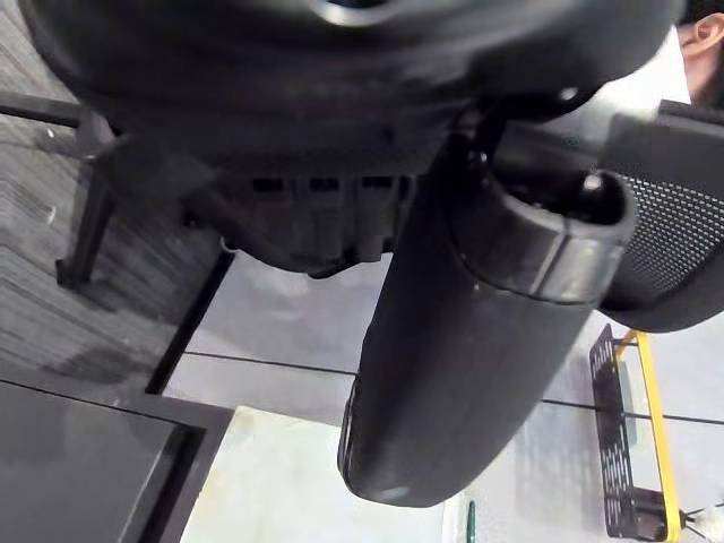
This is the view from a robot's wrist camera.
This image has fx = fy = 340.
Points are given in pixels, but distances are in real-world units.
Q1. Report the point-to-point distance between the point at (27, 480) and the point at (552, 238). A rough figure will do. Say it as you would aloud.
A1. Thirty-seven centimetres.

Q2. How far is the point at (76, 268) from the point at (351, 31)? A rough figure will do. Say it as you would aloud.
A2. Eighty-six centimetres.

Q3. If you measured straight from the point at (44, 328) to the point at (135, 514) with a ruler, what would you get? A rough figure will do. Say it as you would aloud.
A3. Sixty-five centimetres.

Q4. Taking 30 centimetres as the threshold, is the point at (76, 268) beyond it from the camera? Return a boolean.
A4. True

Q5. Compute the depth of the point at (210, 445) in camera coordinates. A rough figure will do. Say it as you would aloud.
A5. Twenty-two centimetres.

Q6. Please tell me the depth of the point at (351, 31) as seen from the camera. A rough figure will do. Say it as you would aloud.
A6. Four centimetres.

Q7. Report the depth value at the point at (27, 480). A rough figure will do. Say it as you would aloud.
A7. Twenty-four centimetres.

Q8. How far does the camera sit from the point at (552, 238)? A rough figure will do. Say it as you would aloud.
A8. Four centimetres.

